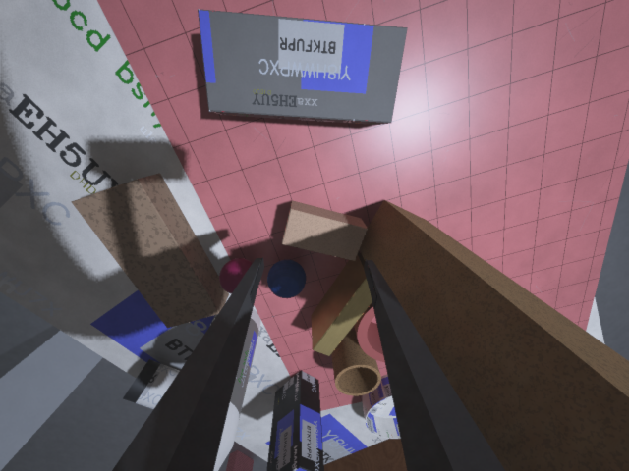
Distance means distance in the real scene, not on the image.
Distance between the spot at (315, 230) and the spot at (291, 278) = 0.053 meters
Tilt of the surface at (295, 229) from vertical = 90°
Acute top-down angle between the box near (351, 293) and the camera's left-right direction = 61°
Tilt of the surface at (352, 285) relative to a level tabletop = 90°
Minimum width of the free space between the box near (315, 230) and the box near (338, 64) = 0.071 meters
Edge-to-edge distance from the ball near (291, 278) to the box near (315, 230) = 0.022 meters
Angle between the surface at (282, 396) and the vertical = 0°
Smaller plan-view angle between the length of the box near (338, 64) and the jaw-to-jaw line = 2°
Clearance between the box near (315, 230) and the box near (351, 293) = 0.008 meters
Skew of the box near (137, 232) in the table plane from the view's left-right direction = 73°
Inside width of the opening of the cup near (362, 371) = 0.046 meters
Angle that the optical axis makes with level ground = 66°
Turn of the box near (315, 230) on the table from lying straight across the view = 16°
